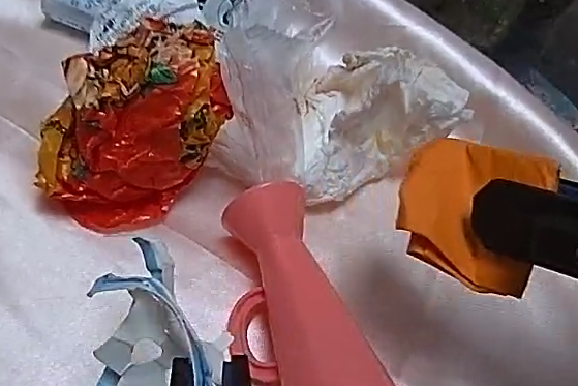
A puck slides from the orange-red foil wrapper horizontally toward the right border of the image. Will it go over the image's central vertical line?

yes

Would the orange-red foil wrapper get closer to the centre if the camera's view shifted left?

yes

